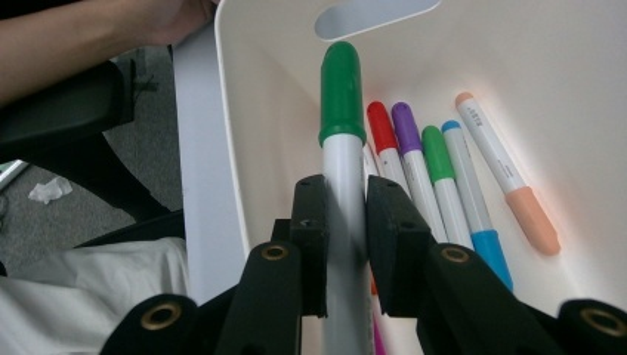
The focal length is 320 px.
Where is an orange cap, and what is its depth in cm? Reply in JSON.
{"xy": [539, 230], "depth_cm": 21.1}
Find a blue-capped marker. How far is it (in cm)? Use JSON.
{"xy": [484, 235], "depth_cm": 21.2}
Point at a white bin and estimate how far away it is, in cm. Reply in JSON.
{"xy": [531, 53], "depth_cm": 20.5}
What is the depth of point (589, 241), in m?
0.201
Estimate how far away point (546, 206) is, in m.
0.222
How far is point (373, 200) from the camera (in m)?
0.091
